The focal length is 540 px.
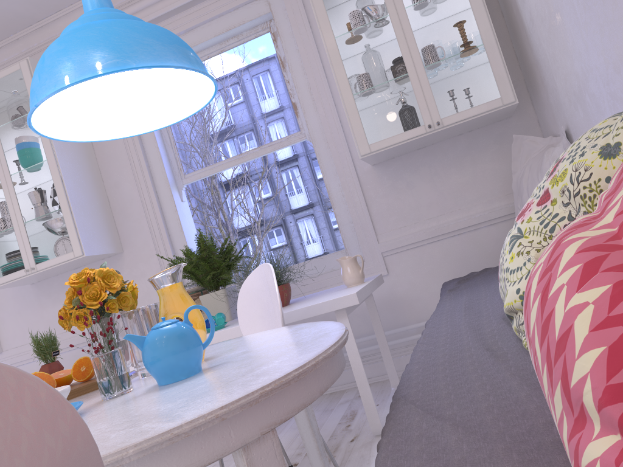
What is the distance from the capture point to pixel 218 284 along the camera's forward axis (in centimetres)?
292

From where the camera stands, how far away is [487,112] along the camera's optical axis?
267 cm

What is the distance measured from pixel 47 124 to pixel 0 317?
2.91m

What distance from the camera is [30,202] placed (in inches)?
134

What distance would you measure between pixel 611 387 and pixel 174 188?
3.45 meters

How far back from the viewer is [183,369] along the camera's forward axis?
1205 mm

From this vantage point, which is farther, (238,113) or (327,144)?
(238,113)

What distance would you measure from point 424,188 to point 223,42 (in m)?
1.66

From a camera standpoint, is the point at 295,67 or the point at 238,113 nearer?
the point at 295,67

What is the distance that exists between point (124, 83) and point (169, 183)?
1.79 meters

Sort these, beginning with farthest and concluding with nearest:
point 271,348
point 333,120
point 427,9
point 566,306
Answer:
point 333,120 → point 427,9 → point 271,348 → point 566,306

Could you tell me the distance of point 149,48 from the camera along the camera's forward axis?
1.46m

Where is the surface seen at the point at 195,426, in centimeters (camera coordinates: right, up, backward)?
(-17, -28, -79)

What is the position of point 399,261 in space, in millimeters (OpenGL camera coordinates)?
(520, -167, -3194)

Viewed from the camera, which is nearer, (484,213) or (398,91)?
(398,91)

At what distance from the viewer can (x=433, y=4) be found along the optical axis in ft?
8.89

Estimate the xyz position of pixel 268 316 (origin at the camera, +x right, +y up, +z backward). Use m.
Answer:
(-0.17, -0.32, -2.10)

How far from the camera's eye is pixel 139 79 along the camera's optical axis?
1.88 m

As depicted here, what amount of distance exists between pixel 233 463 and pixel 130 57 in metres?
1.90

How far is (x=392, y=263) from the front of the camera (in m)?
3.20

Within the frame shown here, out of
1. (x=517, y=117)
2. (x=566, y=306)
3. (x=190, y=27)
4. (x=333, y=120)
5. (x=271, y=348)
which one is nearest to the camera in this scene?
(x=566, y=306)

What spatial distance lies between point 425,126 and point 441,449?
216 centimetres

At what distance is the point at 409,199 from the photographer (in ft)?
10.4
